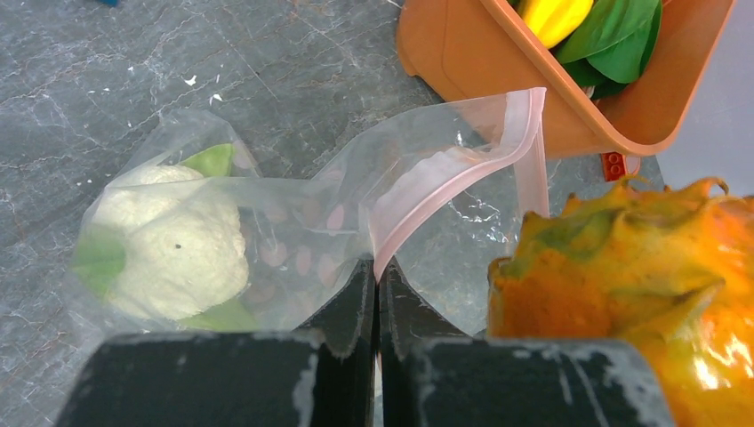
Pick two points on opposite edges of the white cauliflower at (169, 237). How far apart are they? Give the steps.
Actual size ~ 12.5 cm
Edges: (155, 166), (186, 316)
Apparent size = sqrt((186 - 155)**2 + (316 - 166)**2) = 153 px
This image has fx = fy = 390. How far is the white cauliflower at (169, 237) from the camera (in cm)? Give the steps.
Depth = focal length * actual size / apparent size = 390 * 12.5 / 153 = 31.9 cm
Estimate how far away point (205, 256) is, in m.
0.307
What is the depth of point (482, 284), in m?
0.453
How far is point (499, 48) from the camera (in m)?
0.304
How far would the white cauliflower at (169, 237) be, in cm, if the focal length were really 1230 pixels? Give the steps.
Depth = focal length * actual size / apparent size = 1230 * 12.5 / 153 = 100.5 cm
